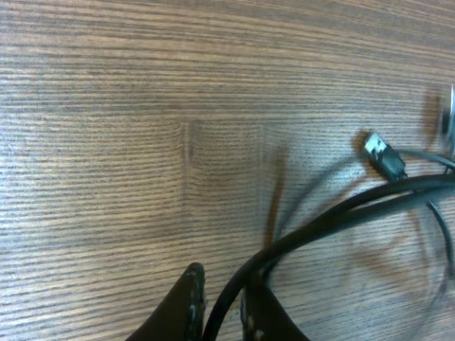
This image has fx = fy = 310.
**Question:** Give the distance from the end effector fingertips to the small plug at (x=387, y=161). [centimeters] Just the number.
**Answer:** 12.3

